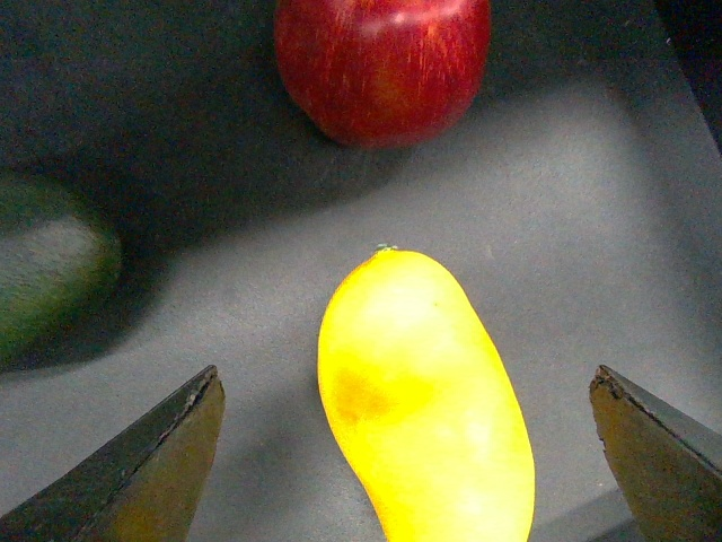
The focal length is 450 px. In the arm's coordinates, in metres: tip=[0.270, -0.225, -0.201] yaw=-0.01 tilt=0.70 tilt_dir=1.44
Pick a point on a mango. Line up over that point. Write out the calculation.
Mango: at (423, 374)
Going straight down, the gripper lands at: (378, 372)
Offset right in the picture ≈ 0.012 m
Offset up in the picture ≈ 0.000 m
Picture right, in the arm's axes = (cos(yaw), sin(yaw)) = (cos(-0.01), sin(-0.01)) = (1.000, -0.010)
Picture up, in the arm's axes = (-sin(yaw), cos(yaw)) = (0.010, 1.000)
Move = offset right × picture right + offset up × picture up = 0.012 × (1.000, -0.010) + 0.000 × (0.010, 1.000) = (0.012, 0.000) m
New position = tip + move = (0.270, -0.225) + (0.012, 0.000) = (0.282, -0.225) m
Length of the move = √(0.012² + 0.000²) = 0.012 m
Lined up to begin with (within 0.02 m)? 0.012 < 0.02, so yes
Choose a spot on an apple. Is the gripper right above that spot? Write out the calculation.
Apple: at (384, 58)
Going straight down, the gripper lands at: (378, 372)
Offset right in the picture ≈ -0.002 m
Offset up in the picture ≈ 0.086 m
Picture right, in the arm's axes = (cos(yaw), sin(yaw)) = (cos(-0.01), sin(-0.01)) = (1.000, -0.010)
Picture up, in the arm's axes = (-sin(yaw), cos(yaw)) = (0.010, 1.000)
Move = offset right × picture right + offset up × picture up = -0.002 × (1.000, -0.010) + 0.086 × (0.010, 1.000) = (-0.001, 0.086) m
New position = tip + move = (0.270, -0.225) + (-0.001, 0.086) = (0.269, -0.139) m
Length of the move = √((-0.001)² + 0.086²) = 0.086 m
Lined up (within 0.02 m)? 0.086 ≥ 0.02, so no
